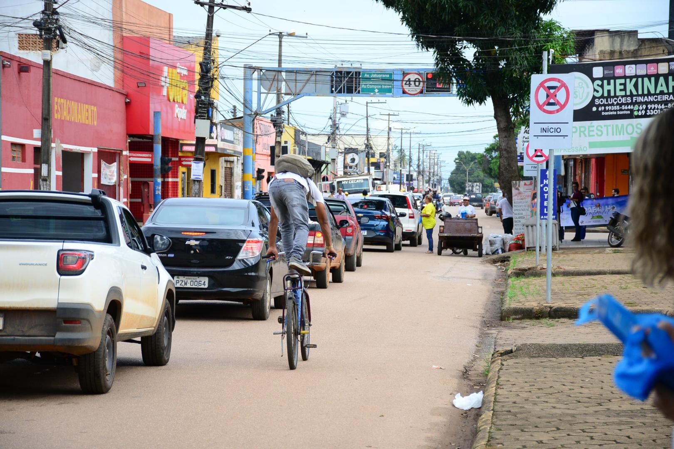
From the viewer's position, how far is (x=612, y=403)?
6.16 metres

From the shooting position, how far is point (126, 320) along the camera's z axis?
23.4ft

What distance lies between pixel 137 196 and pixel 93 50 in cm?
770

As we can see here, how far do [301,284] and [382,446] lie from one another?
2.91m

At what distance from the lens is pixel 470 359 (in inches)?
355

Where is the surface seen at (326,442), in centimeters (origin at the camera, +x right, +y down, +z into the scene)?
(-7, 143, 550)

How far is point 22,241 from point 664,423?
188 inches

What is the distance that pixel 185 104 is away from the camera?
1705 inches

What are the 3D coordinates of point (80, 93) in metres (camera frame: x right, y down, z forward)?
(-9.94, -5.08, 32.41)

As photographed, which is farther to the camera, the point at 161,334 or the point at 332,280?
the point at 332,280

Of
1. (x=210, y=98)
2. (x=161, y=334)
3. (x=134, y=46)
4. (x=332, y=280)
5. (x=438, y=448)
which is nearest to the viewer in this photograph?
(x=438, y=448)

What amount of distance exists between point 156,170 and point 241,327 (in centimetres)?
2660

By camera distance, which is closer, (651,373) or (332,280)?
(651,373)

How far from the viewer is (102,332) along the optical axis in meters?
6.44

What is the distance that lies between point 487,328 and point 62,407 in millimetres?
6692

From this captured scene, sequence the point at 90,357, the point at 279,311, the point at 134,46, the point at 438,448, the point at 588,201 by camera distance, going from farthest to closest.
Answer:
the point at 134,46, the point at 588,201, the point at 279,311, the point at 90,357, the point at 438,448

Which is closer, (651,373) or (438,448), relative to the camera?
(651,373)

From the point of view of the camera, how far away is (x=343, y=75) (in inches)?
1925

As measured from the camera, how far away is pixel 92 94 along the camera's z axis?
110ft

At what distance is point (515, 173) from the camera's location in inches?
1103

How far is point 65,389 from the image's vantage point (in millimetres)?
6926

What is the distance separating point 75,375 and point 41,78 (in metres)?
22.9

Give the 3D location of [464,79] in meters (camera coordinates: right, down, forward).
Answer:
(4.44, -5.04, 28.95)
